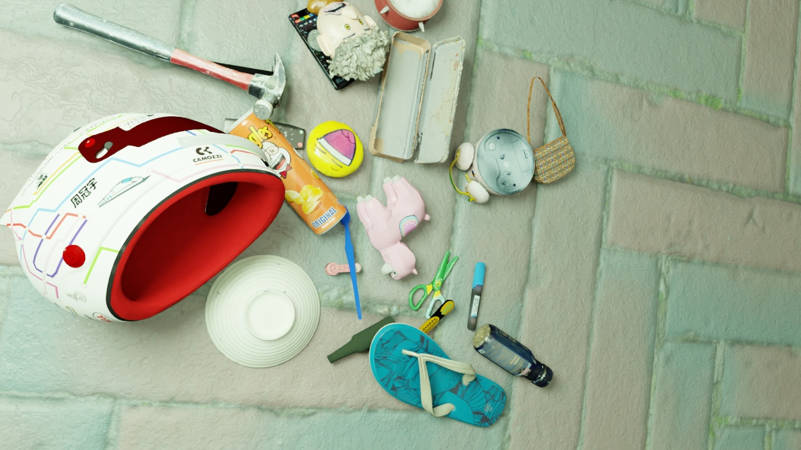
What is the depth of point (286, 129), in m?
0.903
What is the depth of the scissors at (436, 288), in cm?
100.4
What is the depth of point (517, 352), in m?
0.995
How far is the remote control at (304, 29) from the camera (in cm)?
94.0
